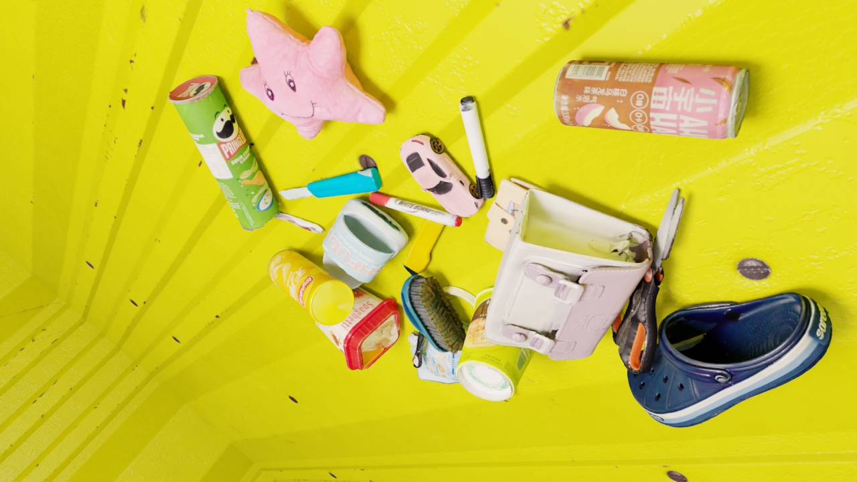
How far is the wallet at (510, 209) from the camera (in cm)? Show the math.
Opposite edges: (524, 181), (486, 242)
True span across the view ≈ 8.5 cm
Span in the image = √((524 − 486)² + (242 − 181)²) = 72 px
Focal length ≈ 610 px
Distance from the camera = focal length × true span / span in the image = 610 × 8.5 / 72 = 72.0 cm
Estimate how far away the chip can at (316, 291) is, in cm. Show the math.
Opposite edges: (276, 253), (347, 317)
True span across the view ≈ 15.5 cm
Span in the image = √((347 − 276)² + (317 − 253)²) = 96 px
Distance from the camera = focal length × true span / span in the image = 610 × 15.5 / 96 = 98.5 cm
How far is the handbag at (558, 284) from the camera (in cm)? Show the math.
Opposite edges: (594, 209), (542, 354)
True span across the view ≈ 17.4 cm
Span in the image = √((594 − 542)² + (354 − 209)²) = 154 px
Distance from the camera = focal length × true span / span in the image = 610 × 17.4 / 154 = 68.9 cm
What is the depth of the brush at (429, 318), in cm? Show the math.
Opposite edges: (411, 275), (454, 353)
True span across the view ≈ 13.2 cm
Span in the image = √((454 − 411)² + (353 − 275)²) = 89 px
Distance from the camera = focal length × true span / span in the image = 610 × 13.2 / 89 = 90.5 cm
